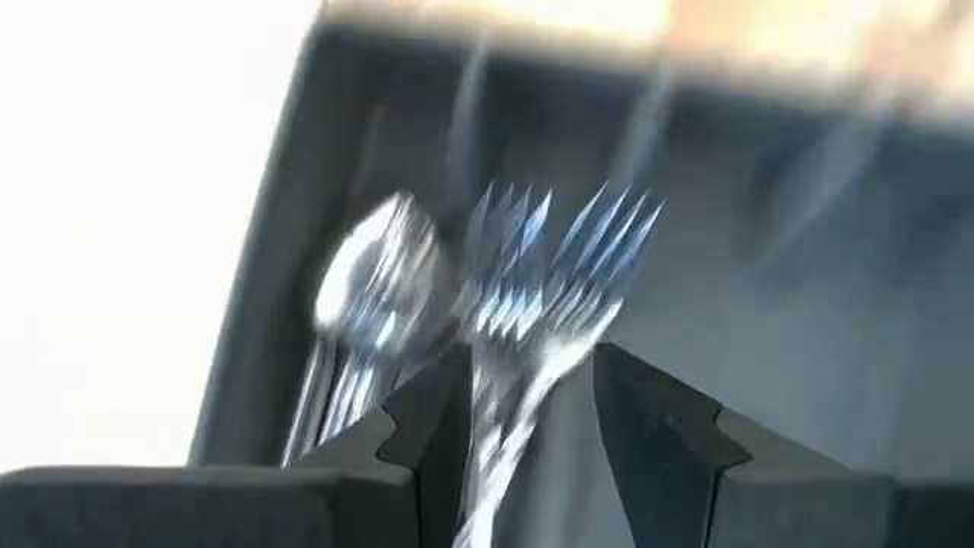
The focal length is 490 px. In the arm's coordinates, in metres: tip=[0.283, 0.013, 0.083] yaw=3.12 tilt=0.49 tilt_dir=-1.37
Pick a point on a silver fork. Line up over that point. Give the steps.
Silver fork: pixel (542, 311)
Going straight down, the gripper lands at: (542, 354)
Offset right in the picture ~ 0.001 m
Offset up in the picture ~ 0.016 m
Picture right, in the arm's axes = (cos(yaw), sin(yaw)) = (cos(3.12), sin(3.12)) = (-1.000, 0.022)
Picture up, in the arm's axes = (-sin(yaw), cos(yaw)) = (-0.022, -1.000)
Move = offset right * picture right + offset up * picture up = 0.001 * (-1.000, 0.022) + 0.016 * (-0.022, -1.000) = (-0.001, -0.016) m
New position = tip + move = (0.283, 0.013) + (-0.001, -0.016) = (0.282, -0.003) m
Distance to move = sqrt((-0.001)**2 + (-0.016)**2) = 0.016 m
Lined up before moving (within 0.02 m)? 0.016 < 0.02, so yes
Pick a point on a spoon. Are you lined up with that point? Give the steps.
Spoon: pixel (387, 288)
Going straight down, the gripper lands at: (542, 354)
Offset right in the picture ~ -0.059 m
Offset up in the picture ~ 0.025 m
Picture right, in the arm's axes = (cos(yaw), sin(yaw)) = (cos(3.12), sin(3.12)) = (-1.000, 0.022)
Picture up, in the arm's axes = (-sin(yaw), cos(yaw)) = (-0.022, -1.000)
Move = offset right * picture right + offset up * picture up = -0.059 * (-1.000, 0.022) + 0.025 * (-0.022, -1.000) = (0.058, -0.026) m
New position = tip + move = (0.283, 0.013) + (0.058, -0.026) = (0.341, -0.013) m
Distance to move = sqrt(0.058**2 + (-0.026)**2) = 0.064 m
Lined up (within 0.02 m)? 0.064 >= 0.02, so no
